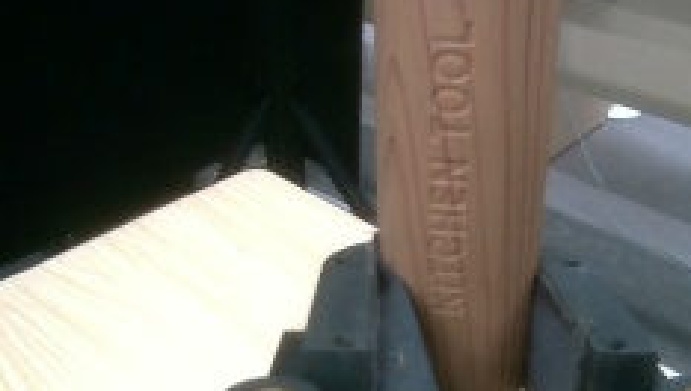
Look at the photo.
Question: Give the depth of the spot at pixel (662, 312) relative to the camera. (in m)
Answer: 1.574 metres.

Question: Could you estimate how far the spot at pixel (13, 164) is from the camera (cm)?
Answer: 104.6 centimetres.

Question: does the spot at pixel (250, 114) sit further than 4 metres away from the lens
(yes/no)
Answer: No.

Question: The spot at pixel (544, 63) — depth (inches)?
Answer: 3.3 inches.

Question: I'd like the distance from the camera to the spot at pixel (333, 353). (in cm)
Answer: 7.3 centimetres.

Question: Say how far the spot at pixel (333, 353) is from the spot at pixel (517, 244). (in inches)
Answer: 1.3 inches.

